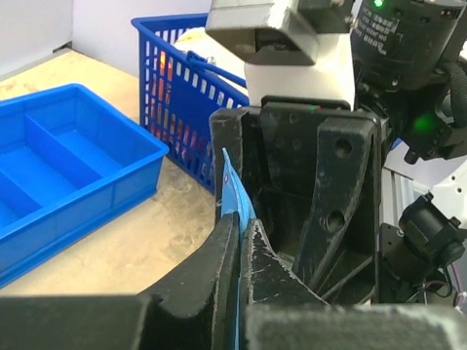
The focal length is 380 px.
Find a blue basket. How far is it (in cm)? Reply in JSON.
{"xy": [182, 91], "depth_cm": 54.3}
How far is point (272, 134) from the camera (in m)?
0.200
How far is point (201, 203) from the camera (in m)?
0.588
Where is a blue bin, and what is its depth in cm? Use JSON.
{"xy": [44, 166], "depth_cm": 53.7}
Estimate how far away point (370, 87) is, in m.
0.238
